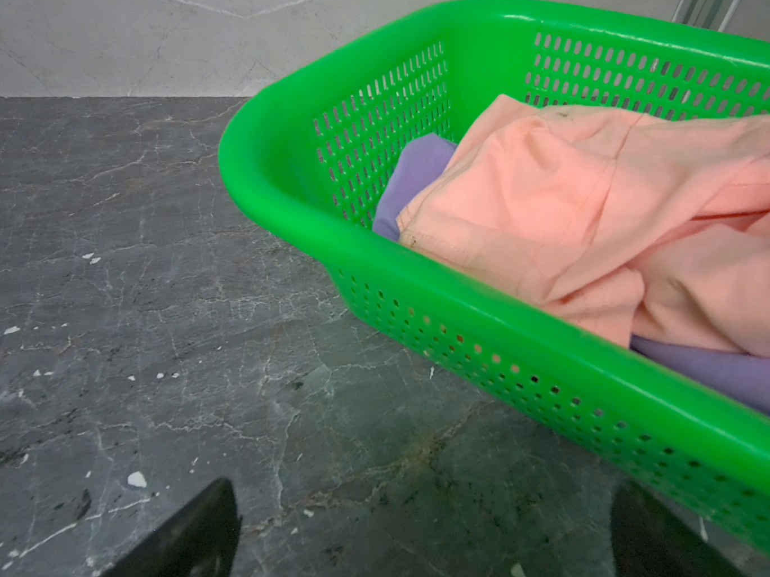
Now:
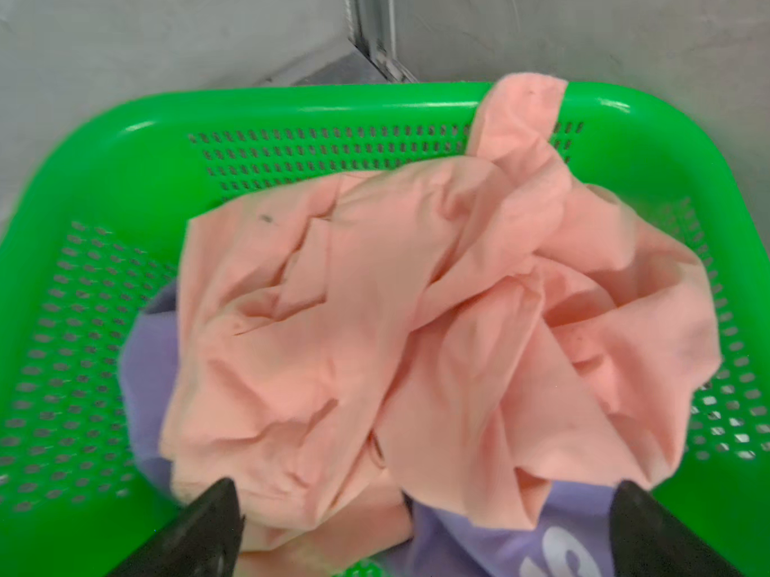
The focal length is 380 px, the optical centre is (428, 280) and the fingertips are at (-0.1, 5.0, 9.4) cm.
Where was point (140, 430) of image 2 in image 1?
[391, 198]
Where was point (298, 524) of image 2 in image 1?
[530, 292]
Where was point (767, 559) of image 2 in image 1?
out of view
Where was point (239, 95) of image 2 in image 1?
[601, 16]
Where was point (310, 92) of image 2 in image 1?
[665, 29]
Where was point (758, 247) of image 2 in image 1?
out of view
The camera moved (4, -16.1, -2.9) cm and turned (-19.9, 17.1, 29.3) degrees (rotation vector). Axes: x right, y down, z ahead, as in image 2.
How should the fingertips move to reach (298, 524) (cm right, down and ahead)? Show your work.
In image 1: (530, 292)
Lens distortion: small
Corrected for the turn = (530, 292) rotated by (19.9, -17.1, -29.3) degrees = (379, 137)
Parallax in y = 137 - 524 = -387 px
Pixels from centre = 137 - 280 = -143 px
Depth = (focal length * move down - pixels from centre * move ahead) / parallax = (380 * (-16.1) - (-143) * (-2.9)) / (-387) = (-6118 - 414.7) / (-387) = -6532.7 / (-387) = 16.9 cm
Right of the camera ~ -5.7 cm
Down from the camera ~ 10.2 cm
From the fingertips = (right, down, depth) - fingertips = (-5.7, 10.2, 16.9) - (-0.1, 5.0, 9.4) = (-5.6, 5.2, 7.5) cm
Between the fingers? no
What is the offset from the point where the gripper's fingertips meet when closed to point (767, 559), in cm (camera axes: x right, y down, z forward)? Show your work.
In image 1: out of view, so can't triangulate
Estimated depth ~ 16.2 cm
Right of the camera ~ 14.6 cm
Down from the camera ~ 11.2 cm
From the fingertips = (right, down, depth) - fingertips = (14.6, 11.2, 16.2) - (-0.1, 5.0, 9.4) = (14.7, 6.2, 6.8) cm
Between the fingers? no
